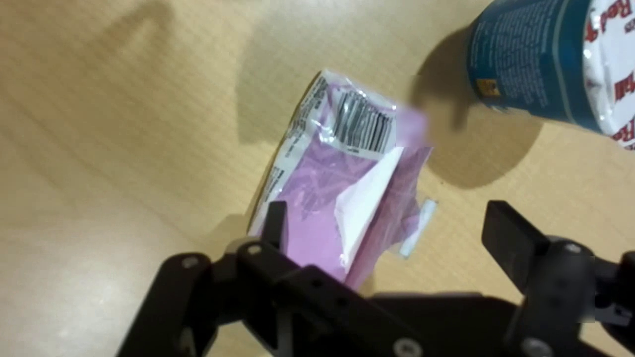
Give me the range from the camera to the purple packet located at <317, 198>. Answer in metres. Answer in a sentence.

I'd estimate 0.198 m.

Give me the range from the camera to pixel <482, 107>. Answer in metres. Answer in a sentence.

I'd estimate 0.227 m.

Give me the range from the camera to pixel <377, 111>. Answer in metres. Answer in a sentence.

I'd estimate 0.194 m.

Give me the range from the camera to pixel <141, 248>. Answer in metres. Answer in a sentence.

I'd estimate 0.186 m.

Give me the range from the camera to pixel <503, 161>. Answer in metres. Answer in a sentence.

I'd estimate 0.241 m.

